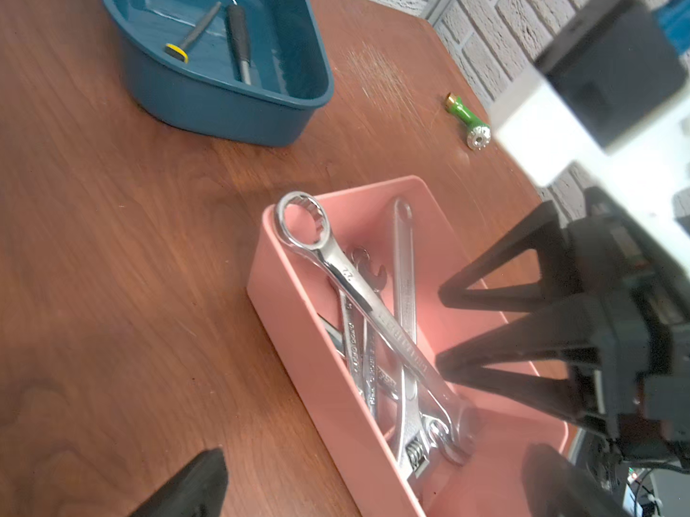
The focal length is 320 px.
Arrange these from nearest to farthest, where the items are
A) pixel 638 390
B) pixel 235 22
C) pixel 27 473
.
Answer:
pixel 638 390 < pixel 27 473 < pixel 235 22

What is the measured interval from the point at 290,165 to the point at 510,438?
0.298 m

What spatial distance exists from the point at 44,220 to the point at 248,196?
0.122m

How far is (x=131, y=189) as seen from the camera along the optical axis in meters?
0.241

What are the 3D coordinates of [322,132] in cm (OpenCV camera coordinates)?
(-2.2, -12.9, 36.0)

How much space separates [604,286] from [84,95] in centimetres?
33.9

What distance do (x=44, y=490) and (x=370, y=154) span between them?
35.6 centimetres

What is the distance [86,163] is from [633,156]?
0.986 ft

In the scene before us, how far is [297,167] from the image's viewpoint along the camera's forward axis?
31.9 cm

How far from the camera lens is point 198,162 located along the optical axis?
273 mm

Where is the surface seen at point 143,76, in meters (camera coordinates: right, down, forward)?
(-0.138, -0.119, 0.244)

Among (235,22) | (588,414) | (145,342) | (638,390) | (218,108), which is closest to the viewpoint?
(638,390)

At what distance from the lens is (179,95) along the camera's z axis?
0.248 meters

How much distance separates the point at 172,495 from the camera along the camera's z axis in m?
0.073

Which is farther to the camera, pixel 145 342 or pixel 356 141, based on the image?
pixel 356 141

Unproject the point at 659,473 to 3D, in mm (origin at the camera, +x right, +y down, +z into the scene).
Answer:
(452, 289, 398)

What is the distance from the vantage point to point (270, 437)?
0.691 ft

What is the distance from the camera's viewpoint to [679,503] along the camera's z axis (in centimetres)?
39.4

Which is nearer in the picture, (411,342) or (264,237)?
(264,237)

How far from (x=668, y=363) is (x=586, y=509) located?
2.91 inches

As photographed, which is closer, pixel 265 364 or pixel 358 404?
pixel 358 404

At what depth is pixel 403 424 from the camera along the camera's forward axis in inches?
9.31

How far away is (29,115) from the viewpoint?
0.232m
